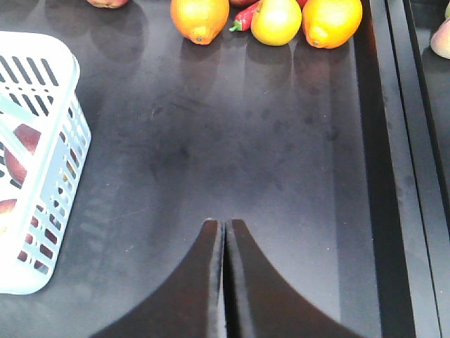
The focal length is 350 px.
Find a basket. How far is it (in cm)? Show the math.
Location: (39, 70)
Endpoints: (45, 35), (45, 284)
Span in the image = 284 − 35 = 249 px
True span ≈ 27.1 cm
Distance = focal length × true span / span in the image = 350 × 27.1 / 249 = 38.1 cm
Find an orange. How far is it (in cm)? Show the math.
Location: (199, 19)
Endpoints: (174, 22), (226, 22)
Span in the image = 226 − 174 = 52 px
True span ≈ 8.3 cm
Distance = focal length × true span / span in the image = 350 × 8.3 / 52 = 55.9 cm
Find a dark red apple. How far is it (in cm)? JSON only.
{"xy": [27, 135], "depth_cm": 39.7}
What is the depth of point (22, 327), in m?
0.378
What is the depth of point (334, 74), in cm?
57.1
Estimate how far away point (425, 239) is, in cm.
37.7
